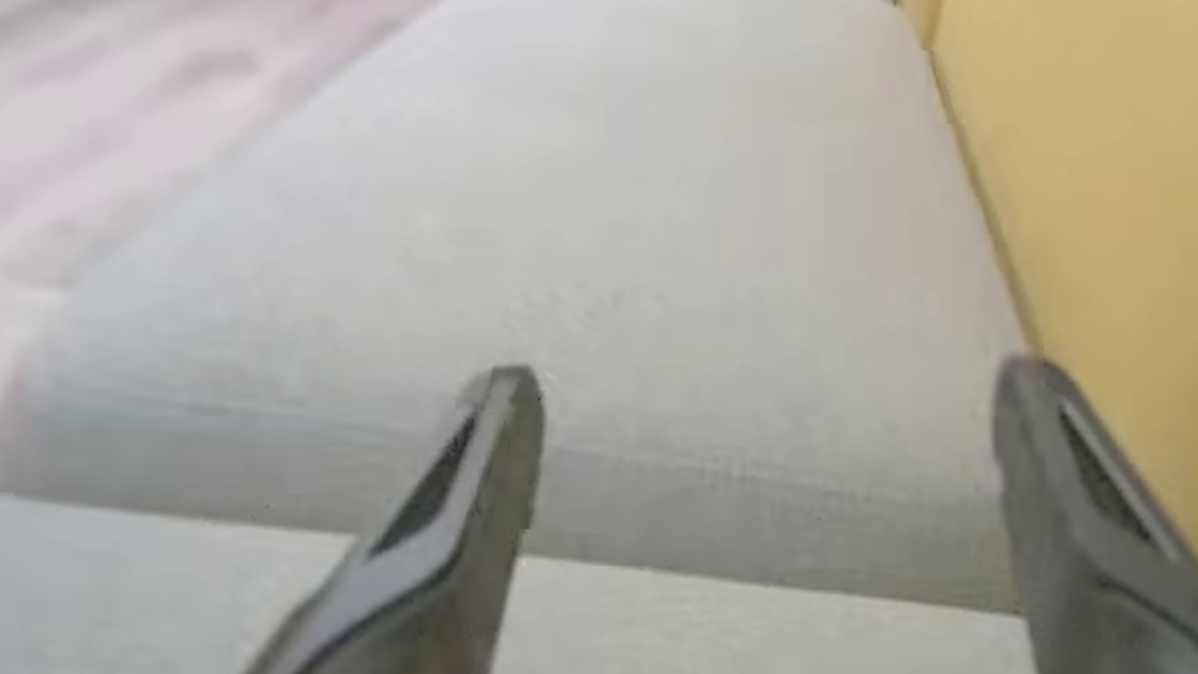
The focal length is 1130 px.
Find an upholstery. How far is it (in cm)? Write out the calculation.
Location: (621, 189)
Opposite edges: (175, 207), (1011, 306)
Apparent size = √((1011 - 175)² + (306 - 207)²) = 842 px
True size ≈ 51.1 cm
Distance = focal length · true size / apparent size = 1130 · 51.1 / 842 = 68.6 cm
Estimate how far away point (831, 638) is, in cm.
40.8
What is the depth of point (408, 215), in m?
0.67
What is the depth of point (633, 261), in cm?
64.7
